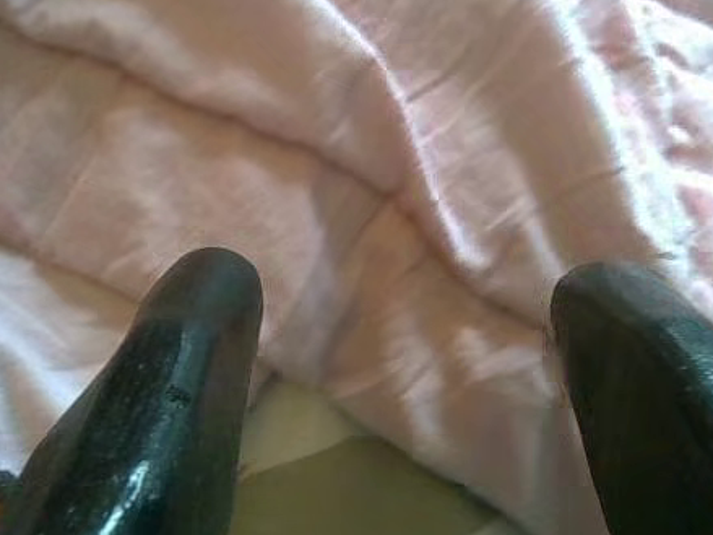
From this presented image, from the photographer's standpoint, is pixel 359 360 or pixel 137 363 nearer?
pixel 137 363

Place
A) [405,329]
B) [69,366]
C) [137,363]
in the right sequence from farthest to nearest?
[405,329]
[69,366]
[137,363]

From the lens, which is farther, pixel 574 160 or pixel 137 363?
pixel 574 160

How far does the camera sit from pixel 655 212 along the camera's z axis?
6.77 inches

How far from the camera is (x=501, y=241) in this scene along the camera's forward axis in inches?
6.71

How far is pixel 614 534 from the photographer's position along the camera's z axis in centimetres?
8.5

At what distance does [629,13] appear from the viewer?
218mm

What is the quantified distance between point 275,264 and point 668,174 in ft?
0.38

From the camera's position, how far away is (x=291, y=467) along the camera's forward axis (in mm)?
191

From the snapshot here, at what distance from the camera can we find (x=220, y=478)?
0.08 meters

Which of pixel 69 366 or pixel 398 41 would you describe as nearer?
pixel 69 366

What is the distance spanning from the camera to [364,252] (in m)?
0.17

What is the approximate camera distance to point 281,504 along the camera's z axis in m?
0.20

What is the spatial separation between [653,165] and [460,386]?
8.4 centimetres

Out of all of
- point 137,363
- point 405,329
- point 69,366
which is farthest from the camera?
point 405,329

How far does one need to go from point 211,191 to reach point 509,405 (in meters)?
0.10

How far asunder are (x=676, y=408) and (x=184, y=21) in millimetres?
145

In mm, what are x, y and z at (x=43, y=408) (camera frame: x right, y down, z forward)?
(-70, 31, 145)

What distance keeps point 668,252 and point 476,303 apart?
0.168ft

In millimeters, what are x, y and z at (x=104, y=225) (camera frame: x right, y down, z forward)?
(-62, -10, 160)

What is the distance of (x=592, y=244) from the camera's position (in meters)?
0.17

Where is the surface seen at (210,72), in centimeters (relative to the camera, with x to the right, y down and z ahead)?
(-3.7, -4.9, 16.3)
